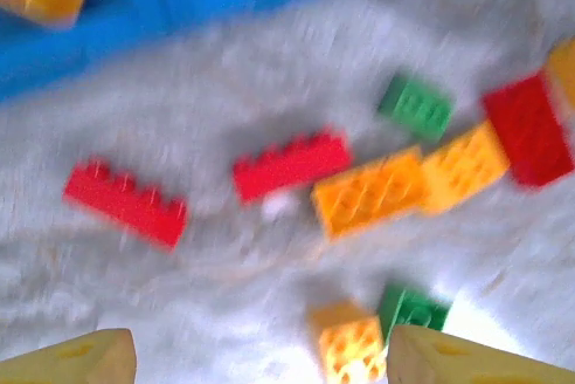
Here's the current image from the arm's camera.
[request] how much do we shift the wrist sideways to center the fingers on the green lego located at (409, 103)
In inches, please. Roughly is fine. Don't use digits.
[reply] Three inches right
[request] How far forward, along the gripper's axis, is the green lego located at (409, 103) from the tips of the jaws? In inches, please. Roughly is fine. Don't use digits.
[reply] Seven inches
